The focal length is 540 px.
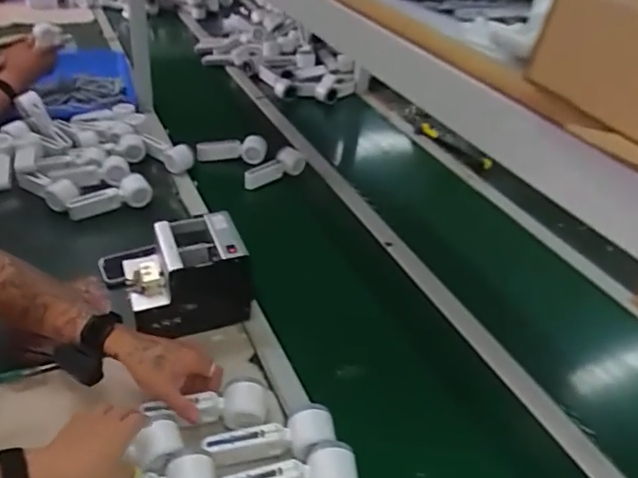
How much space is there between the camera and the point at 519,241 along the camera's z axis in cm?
110.6

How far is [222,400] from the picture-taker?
2.341 feet

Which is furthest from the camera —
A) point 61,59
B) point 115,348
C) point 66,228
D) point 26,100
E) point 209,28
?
point 209,28

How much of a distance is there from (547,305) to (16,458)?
3.159 feet

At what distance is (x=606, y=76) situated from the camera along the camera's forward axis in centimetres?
27.2

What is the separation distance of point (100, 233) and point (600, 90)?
953 millimetres

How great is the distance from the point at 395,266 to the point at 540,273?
0.962 feet

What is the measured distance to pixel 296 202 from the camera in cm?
112.9

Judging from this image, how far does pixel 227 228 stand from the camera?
83.8 cm

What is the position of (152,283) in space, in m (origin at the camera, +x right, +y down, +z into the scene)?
(-0.248, 0.066, 0.788)

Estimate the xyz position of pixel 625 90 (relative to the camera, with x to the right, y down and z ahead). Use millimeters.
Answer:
(143, -69, 262)

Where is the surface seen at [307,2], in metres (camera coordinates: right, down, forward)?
(-0.012, -0.241, 0.548)

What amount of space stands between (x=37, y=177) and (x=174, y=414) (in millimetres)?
585

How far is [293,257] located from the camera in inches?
44.27

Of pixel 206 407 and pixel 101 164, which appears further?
pixel 101 164

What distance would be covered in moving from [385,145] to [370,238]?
0.518m

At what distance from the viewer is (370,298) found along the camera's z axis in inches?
42.37

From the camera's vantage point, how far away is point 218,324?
84.6 centimetres

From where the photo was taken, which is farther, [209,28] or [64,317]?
[209,28]

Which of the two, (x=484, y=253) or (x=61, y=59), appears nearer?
(x=484, y=253)

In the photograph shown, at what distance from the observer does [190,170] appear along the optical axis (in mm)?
1148

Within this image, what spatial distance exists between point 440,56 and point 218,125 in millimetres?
1233

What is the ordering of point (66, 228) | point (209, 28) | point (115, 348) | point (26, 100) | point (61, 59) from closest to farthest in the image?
point (115, 348) < point (66, 228) < point (26, 100) < point (61, 59) < point (209, 28)
